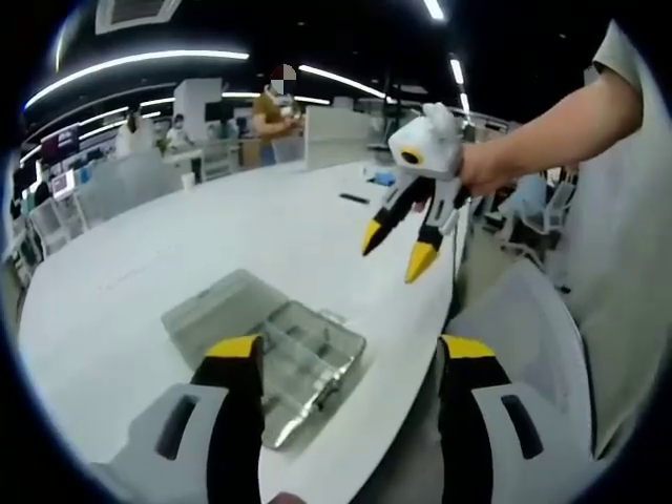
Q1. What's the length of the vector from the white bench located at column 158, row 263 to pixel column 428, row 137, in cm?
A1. about 57.5 cm

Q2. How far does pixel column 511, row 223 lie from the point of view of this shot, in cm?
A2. about 212.2 cm

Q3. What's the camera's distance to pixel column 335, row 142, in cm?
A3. about 132.7 cm

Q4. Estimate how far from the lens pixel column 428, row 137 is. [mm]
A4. about 203 mm

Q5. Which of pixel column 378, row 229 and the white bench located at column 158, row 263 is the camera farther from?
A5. the white bench located at column 158, row 263

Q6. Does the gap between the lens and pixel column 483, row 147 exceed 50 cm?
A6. no

